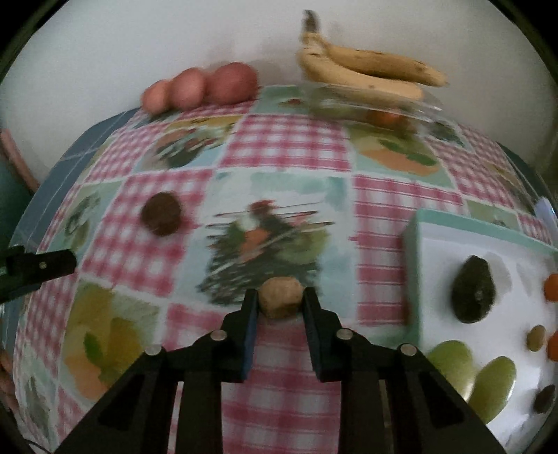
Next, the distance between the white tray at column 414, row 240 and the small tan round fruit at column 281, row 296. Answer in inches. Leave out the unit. 3.5
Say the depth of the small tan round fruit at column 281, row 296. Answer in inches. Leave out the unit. 4.2
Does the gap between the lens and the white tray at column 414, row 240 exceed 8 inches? nope
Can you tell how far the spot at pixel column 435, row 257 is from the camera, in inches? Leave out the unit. 5.1
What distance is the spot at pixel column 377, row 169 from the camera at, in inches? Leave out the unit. 7.0
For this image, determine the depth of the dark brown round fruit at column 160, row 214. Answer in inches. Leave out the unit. 5.5
